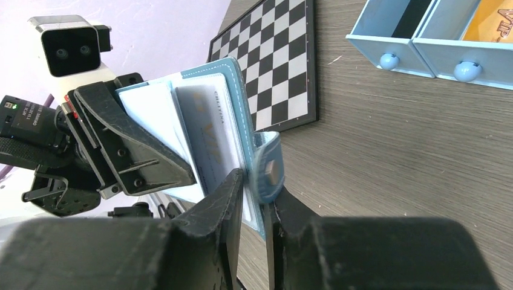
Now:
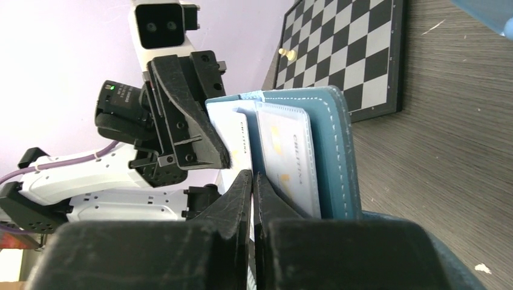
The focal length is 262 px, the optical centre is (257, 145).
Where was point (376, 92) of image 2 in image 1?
[299, 106]
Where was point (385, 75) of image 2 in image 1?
[305, 93]
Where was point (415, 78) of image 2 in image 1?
[326, 96]
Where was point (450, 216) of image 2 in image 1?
[360, 194]
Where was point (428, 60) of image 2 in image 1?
[334, 82]
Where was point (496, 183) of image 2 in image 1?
[385, 165]
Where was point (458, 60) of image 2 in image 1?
[353, 83]
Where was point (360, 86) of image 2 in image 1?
[286, 101]
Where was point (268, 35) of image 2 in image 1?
[193, 58]
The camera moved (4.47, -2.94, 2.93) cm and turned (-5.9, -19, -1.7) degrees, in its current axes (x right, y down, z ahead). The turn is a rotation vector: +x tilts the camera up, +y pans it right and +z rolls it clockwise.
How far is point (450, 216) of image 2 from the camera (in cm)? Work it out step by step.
Match in image 1: (360, 194)
Lens distortion: small
With the camera's turn undone = (360, 194) rotated by (5.9, 19, 1.7) degrees = (476, 179)
Disparity in y = 179 - 216 = -37 px
Pixels from centre = 179 - 145 = 34 px
Depth = (focal length * move down - pixels from centre * move ahead) / disparity = (262 * (-2.94) - 34 * 2.93) / (-37) = (-770.28 - 99.62) / (-37) = -869.9 / (-37) = 23.5 cm
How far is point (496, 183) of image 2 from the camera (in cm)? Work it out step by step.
Match in image 1: (385, 165)
Lens distortion: small
With the camera's turn undone = (385, 165) rotated by (5.9, 19, 1.7) degrees = (518, 146)
Disparity in y = 146 - 183 = -37 px
Pixels from centre = 146 - 145 = 1 px
Depth = (focal length * move down - pixels from centre * move ahead) / disparity = (262 * (-2.94) - 1 * 2.93) / (-37) = (-770.28 - 2.93) / (-37) = -773.21 / (-37) = 20.9 cm
